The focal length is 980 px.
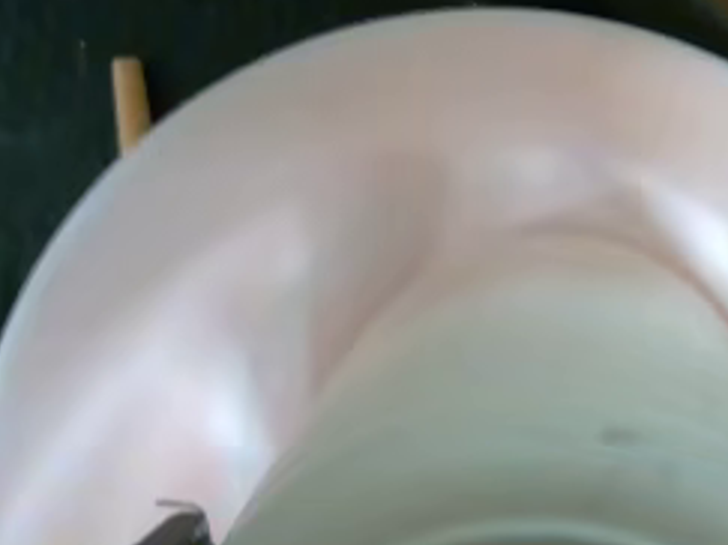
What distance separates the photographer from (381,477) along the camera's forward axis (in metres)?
0.072

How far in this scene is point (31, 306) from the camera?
119 millimetres

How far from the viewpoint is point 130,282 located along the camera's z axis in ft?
0.381

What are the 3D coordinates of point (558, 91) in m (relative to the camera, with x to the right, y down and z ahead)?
(0.021, -0.020, 0.104)

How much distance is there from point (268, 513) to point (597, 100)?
0.056 m

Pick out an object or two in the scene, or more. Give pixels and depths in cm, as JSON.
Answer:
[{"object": "small cream cup", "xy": [546, 426], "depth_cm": 7.2}, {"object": "pinkish bowl", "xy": [187, 279], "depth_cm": 11.5}]

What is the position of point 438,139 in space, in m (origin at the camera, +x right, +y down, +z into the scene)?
(0.009, -0.015, 0.107)

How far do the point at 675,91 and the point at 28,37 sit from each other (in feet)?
0.369

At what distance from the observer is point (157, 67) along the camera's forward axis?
165mm

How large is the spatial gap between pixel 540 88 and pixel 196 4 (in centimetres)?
7.8

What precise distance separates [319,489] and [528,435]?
1.6cm

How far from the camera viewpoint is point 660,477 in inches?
2.65

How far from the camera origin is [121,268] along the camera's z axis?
0.381ft

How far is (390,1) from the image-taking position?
156 millimetres

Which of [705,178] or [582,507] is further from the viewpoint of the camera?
[705,178]

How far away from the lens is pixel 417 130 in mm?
107

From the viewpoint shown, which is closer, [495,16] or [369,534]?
[369,534]
